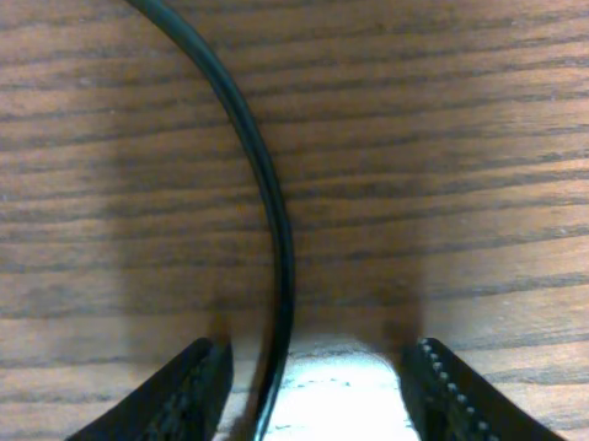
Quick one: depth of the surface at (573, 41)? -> I'd estimate 86mm.
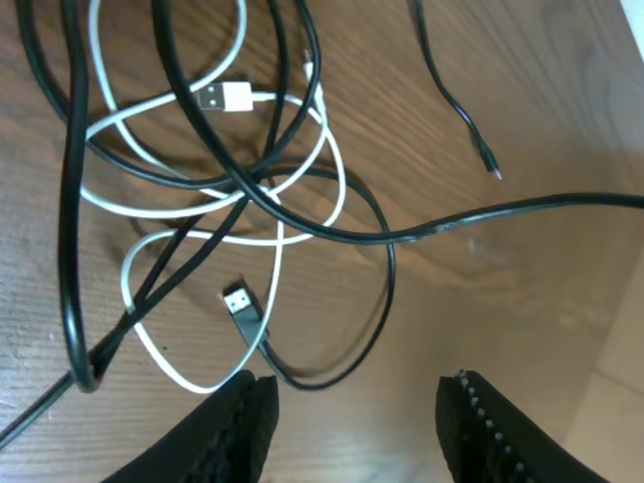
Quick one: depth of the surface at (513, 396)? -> I'd estimate 537mm.
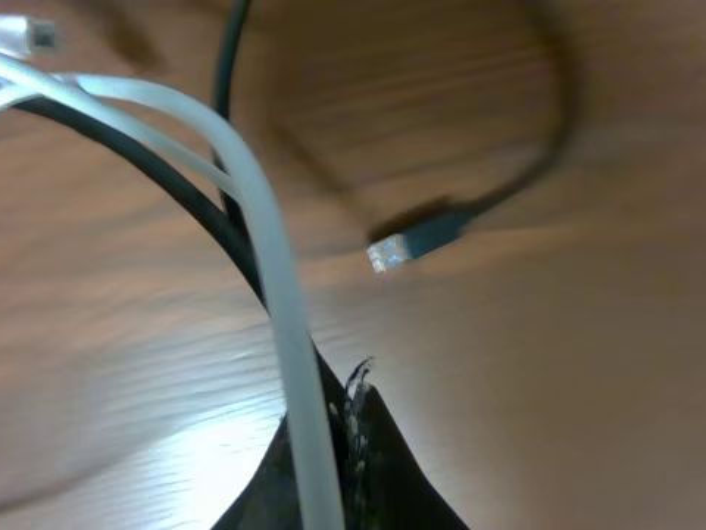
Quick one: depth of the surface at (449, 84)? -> I'd estimate 196mm.
